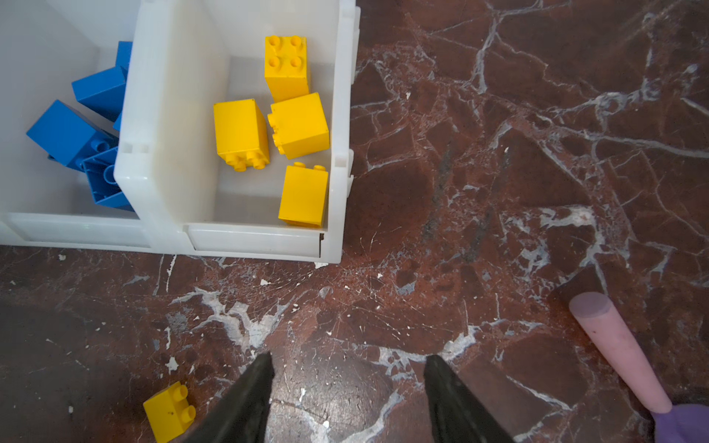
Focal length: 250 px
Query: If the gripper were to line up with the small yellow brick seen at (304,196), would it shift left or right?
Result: left
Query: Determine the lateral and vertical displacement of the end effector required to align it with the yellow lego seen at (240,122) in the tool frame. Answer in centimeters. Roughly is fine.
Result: 8cm to the left and 7cm up
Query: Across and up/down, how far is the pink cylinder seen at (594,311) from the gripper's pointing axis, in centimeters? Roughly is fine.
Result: 19cm to the right and 5cm down
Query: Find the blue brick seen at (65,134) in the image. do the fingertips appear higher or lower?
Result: lower
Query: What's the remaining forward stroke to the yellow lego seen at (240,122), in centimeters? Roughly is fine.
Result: 14cm
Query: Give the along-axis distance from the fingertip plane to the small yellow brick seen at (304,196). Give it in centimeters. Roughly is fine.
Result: 11cm
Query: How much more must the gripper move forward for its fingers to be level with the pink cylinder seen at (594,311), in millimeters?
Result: 75mm
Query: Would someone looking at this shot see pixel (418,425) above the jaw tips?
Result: no
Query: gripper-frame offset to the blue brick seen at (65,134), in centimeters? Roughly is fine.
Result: 20cm to the left, 6cm up and 13cm forward
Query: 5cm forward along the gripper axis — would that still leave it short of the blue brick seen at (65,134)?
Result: yes
